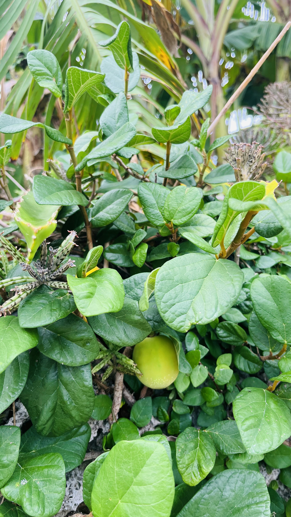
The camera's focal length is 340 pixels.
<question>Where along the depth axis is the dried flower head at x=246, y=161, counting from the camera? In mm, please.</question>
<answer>approx. 437 millimetres</answer>
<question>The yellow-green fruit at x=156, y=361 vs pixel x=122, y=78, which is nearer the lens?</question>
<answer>the yellow-green fruit at x=156, y=361</answer>
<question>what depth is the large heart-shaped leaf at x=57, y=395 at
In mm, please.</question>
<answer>approx. 348 millimetres</answer>
